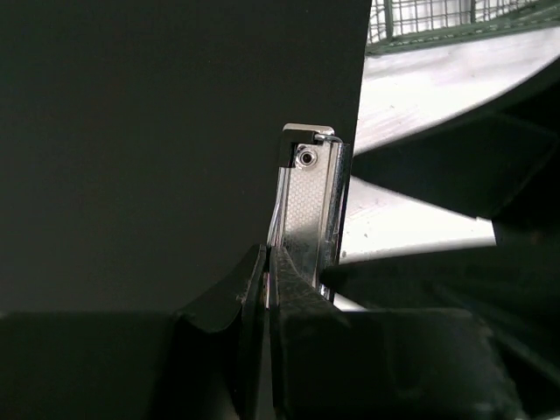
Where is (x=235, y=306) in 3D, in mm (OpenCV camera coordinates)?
(-11, 22, 81)

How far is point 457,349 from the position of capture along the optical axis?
0.031m

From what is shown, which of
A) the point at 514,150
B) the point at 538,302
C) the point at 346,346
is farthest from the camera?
the point at 514,150

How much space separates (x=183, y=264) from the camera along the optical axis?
17.4cm

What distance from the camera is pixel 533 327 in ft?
0.305

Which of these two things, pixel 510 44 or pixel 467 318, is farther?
pixel 510 44

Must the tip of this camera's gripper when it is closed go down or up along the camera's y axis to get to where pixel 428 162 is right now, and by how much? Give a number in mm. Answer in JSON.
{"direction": "up", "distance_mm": 40}

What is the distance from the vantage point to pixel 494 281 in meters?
0.090

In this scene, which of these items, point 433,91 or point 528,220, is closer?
point 528,220

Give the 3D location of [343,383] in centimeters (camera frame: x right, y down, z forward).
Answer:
(0.5, 1.5, 3.0)

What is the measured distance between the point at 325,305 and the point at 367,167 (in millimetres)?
96

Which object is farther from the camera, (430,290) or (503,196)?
(503,196)

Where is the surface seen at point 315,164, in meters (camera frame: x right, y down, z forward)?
(0.013, -0.020, 0.138)

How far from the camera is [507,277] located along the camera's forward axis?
88 mm

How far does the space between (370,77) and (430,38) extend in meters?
0.056

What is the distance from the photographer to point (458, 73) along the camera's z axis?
0.275 meters

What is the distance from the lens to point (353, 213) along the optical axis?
0.284 meters

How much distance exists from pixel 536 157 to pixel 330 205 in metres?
0.087

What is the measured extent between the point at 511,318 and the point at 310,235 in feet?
0.243

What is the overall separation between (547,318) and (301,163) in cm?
9.3

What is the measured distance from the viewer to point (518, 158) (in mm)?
142

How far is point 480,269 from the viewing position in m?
0.091

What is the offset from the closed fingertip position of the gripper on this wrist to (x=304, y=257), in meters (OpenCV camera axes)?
(0.015, 0.002, -0.006)

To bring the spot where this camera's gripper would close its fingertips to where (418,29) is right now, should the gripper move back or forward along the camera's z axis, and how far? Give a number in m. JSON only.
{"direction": "forward", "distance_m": 0.111}

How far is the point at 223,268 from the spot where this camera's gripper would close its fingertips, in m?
0.032

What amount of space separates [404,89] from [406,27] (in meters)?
0.045

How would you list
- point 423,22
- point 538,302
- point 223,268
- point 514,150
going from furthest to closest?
point 423,22
point 223,268
point 514,150
point 538,302
